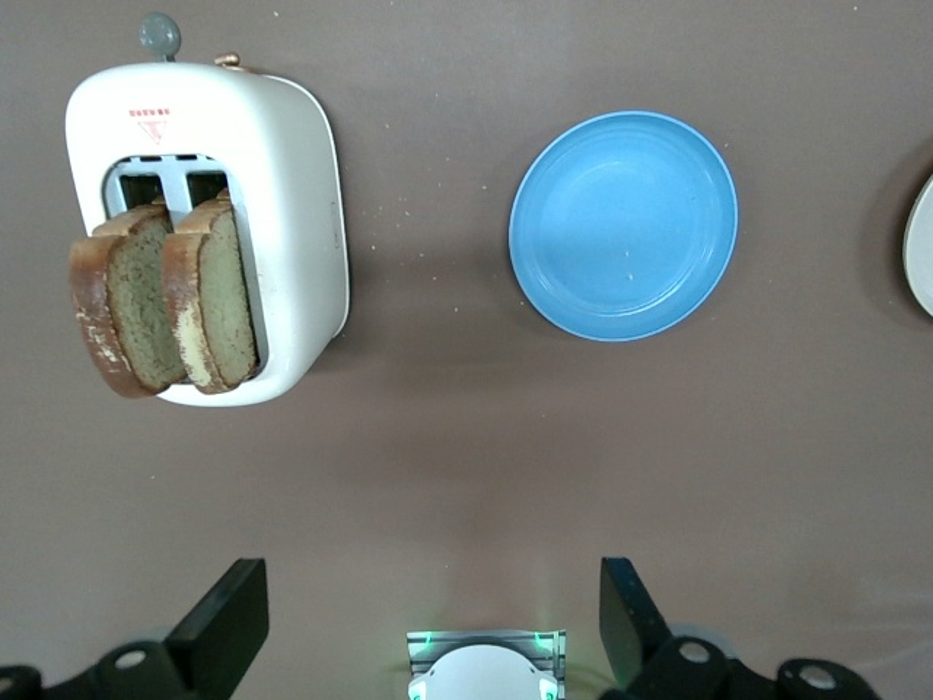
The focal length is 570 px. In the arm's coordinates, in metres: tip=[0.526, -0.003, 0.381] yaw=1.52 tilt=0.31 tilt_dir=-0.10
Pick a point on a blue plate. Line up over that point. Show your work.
Blue plate: pixel (623, 226)
Spot straight below the gripper: (466, 258)
Gap right in the image ≈ 0.142 m
Gap up in the image ≈ 0.028 m
Image right, in the arm's axes = (cos(yaw), sin(yaw)) = (cos(1.52), sin(1.52)) = (0.051, 0.999)
Image up, in the arm's axes = (-sin(yaw), cos(yaw)) = (-0.999, 0.051)
Move = gap right × image right + gap up × image up = 0.142 × (0.051, 0.999) + 0.028 × (-0.999, 0.051) = (-0.021, 0.143) m
Target = tip + move = (0.526, -0.003) + (-0.021, 0.143) = (0.505, 0.140) m
Length of the move = √((-0.021)² + 0.143²) = 0.145 m
Lined up before moving (within 0.02 m)? 0.145 ≥ 0.02, so no
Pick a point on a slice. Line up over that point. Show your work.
Slice: pixel (114, 266)
Spot straight below the gripper: (466, 258)
Gap right in the image ≈ -0.186 m
Gap up in the image ≈ 0.051 m
Image right, in the arm's axes = (cos(yaw), sin(yaw)) = (cos(1.52), sin(1.52)) = (0.051, 0.999)
Image up, in the arm's axes = (-sin(yaw), cos(yaw)) = (-0.999, 0.051)
Move = gap right × image right + gap up × image up = -0.186 × (0.051, 0.999) + 0.051 × (-0.999, 0.051) = (-0.060, -0.183) m
Target = tip + move = (0.526, -0.003) + (-0.060, -0.183) = (0.466, -0.186) m
Length of the move = √((-0.060)² + (-0.183)²) = 0.193 m
Lined up before moving (within 0.02 m)? 0.193 ≥ 0.02, so no
